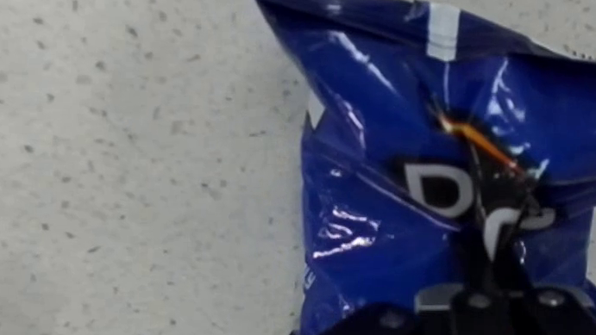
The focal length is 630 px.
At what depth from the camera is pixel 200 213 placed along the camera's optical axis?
0.673 ft

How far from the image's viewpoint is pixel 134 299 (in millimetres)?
214

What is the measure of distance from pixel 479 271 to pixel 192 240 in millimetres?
102

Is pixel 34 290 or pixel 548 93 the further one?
pixel 34 290

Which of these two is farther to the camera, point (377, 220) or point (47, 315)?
point (47, 315)

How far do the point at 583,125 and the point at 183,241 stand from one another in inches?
5.02

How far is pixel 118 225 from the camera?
0.20 metres

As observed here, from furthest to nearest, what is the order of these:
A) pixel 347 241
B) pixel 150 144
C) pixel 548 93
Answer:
pixel 150 144, pixel 347 241, pixel 548 93

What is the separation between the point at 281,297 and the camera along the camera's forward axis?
0.22 m

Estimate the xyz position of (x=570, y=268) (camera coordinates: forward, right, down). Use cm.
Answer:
(15.4, 6.9, 2.6)

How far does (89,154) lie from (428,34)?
0.355ft

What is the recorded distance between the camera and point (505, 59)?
0.14 m

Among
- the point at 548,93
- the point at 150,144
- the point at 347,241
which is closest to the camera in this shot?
the point at 548,93

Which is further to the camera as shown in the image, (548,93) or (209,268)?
(209,268)

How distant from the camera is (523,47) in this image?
138mm

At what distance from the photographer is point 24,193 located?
197 millimetres

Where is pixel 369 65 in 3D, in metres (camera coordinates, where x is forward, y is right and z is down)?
(0.144, 0.016, -0.023)

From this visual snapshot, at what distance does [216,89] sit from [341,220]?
5.9 cm

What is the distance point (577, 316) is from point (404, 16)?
2.94 inches

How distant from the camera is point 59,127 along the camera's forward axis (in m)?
0.19

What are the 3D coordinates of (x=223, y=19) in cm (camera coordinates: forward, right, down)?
(18.5, -2.0, -4.2)

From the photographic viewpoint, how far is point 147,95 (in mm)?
190

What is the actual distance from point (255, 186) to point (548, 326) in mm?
111
